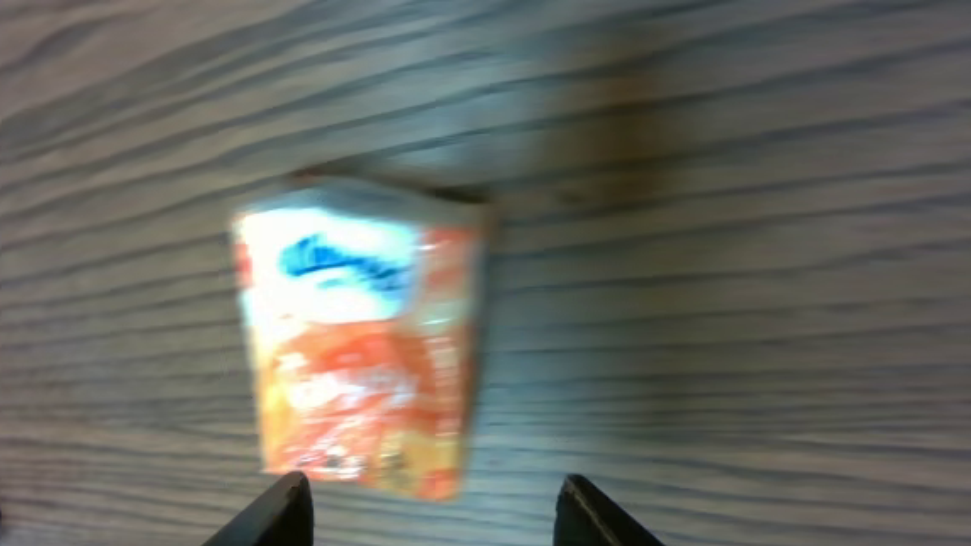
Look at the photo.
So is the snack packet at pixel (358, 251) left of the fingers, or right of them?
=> Left
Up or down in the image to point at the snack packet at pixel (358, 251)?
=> Up
